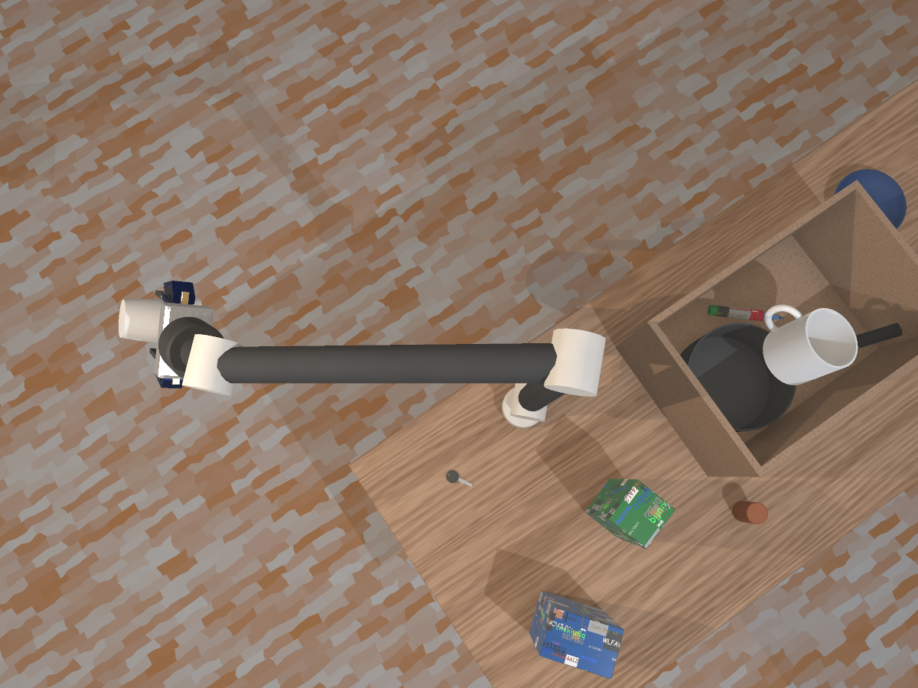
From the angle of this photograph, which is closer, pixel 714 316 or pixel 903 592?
pixel 714 316

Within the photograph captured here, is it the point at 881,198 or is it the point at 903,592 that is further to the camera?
the point at 903,592

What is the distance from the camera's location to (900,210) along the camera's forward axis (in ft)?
4.328

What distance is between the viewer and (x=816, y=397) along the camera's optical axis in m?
1.240

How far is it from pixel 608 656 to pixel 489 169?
1.557 meters

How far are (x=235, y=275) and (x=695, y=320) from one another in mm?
1412

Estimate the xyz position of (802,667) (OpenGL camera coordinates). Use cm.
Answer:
(92.2, -86.9, -205.3)

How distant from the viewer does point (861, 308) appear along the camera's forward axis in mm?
1277

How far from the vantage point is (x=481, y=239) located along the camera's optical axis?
2.250 metres

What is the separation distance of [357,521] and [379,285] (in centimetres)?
67.2

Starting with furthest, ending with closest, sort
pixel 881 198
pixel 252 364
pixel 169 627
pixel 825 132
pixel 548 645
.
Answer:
1. pixel 825 132
2. pixel 169 627
3. pixel 881 198
4. pixel 548 645
5. pixel 252 364

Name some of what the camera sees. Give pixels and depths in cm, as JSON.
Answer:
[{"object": "marker", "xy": [739, 313], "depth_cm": 128.8}, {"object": "cylinder", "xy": [750, 512], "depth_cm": 118.9}]

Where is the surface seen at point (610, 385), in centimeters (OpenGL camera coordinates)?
(25.5, -7.0, -128.7)

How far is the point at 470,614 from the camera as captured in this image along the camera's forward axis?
122.5 cm

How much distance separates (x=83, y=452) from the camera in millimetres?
2141

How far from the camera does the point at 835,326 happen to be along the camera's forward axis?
3.720 feet

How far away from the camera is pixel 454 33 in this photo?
92.93 inches

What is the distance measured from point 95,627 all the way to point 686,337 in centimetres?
174.7
